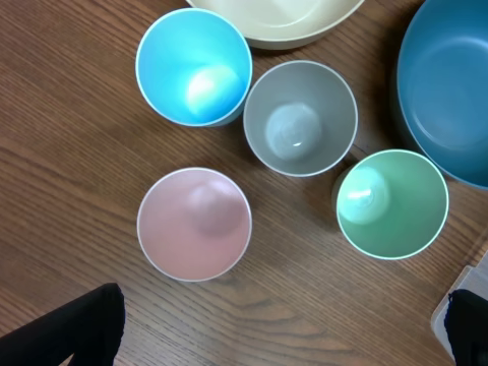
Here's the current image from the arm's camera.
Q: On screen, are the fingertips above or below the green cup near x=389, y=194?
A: The fingertips appear below the green cup near x=389, y=194 in the camera image.
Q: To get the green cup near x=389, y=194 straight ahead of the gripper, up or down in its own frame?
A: Move the gripper down.
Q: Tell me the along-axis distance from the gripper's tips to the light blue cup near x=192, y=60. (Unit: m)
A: That'd be 0.22 m.
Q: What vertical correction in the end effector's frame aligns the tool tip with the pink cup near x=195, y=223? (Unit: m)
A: The gripper should go 0.09 m down.
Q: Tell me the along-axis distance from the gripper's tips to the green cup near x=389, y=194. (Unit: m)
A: That'd be 0.20 m.
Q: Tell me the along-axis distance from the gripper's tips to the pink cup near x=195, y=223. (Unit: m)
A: That'd be 0.18 m.
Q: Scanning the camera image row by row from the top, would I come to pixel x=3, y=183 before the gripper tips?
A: Yep.
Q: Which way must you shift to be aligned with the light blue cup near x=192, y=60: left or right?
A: Left!
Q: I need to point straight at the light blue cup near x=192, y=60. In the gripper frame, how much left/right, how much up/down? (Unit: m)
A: Move 0.08 m left and 0.04 m up.
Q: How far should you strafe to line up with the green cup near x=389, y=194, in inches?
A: 4 in right, roughly.
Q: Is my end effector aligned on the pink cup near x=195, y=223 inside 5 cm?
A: nope
